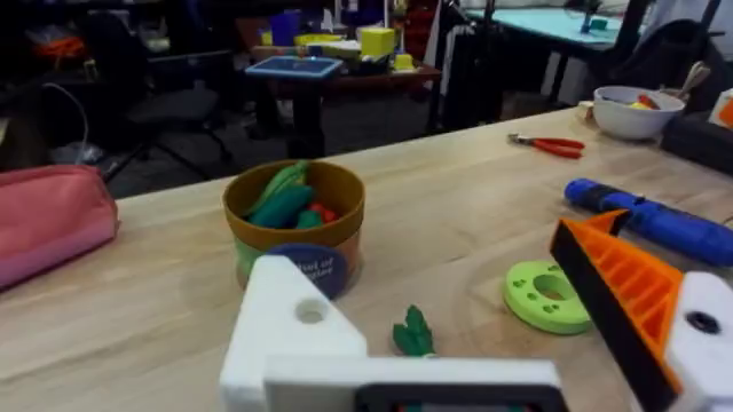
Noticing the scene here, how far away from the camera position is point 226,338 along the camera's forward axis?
0.379 metres

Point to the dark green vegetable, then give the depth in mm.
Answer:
[414,332], 365 mm

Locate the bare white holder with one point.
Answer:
(291,332)

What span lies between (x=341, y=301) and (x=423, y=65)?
1.490 metres

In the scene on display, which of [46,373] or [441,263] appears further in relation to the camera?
[441,263]

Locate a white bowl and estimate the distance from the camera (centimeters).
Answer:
[636,111], 75.0 centimeters

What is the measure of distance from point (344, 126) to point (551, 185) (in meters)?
2.838

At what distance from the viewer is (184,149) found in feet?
9.516

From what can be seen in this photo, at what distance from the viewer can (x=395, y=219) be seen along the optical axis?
0.553m

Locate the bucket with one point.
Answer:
[296,223]

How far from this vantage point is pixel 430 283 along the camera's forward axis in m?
0.447

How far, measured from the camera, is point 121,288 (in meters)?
0.434

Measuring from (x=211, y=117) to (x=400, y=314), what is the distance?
2.170 m

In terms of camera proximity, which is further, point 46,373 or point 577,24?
point 577,24

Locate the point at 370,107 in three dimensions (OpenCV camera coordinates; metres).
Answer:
(0.066, -0.945, 3.815)

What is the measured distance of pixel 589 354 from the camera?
372mm

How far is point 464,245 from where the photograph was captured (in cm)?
50.7

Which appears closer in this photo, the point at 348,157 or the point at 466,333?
the point at 466,333

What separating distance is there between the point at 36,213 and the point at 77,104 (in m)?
2.709

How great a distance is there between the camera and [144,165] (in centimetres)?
268.0

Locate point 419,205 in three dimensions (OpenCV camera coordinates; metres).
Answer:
(0.079, -0.007, 0.583)
